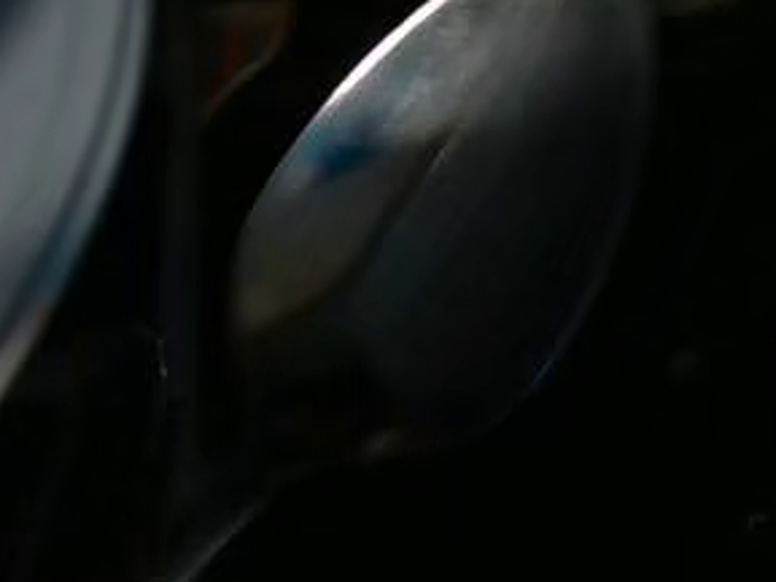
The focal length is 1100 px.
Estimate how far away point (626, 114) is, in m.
0.128
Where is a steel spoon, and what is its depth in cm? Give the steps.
Pixel: (454, 200)
Endpoints: (237, 255), (500, 420)
Span in pixels = √((500 - 237)² + (420 - 255)²) = 310 px
True span ≈ 3.6 cm
Depth = focal length · true span / span in pixels = 1100 · 3.6 / 310 = 12.8 cm
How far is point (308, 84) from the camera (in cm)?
15.6
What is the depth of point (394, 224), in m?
0.125
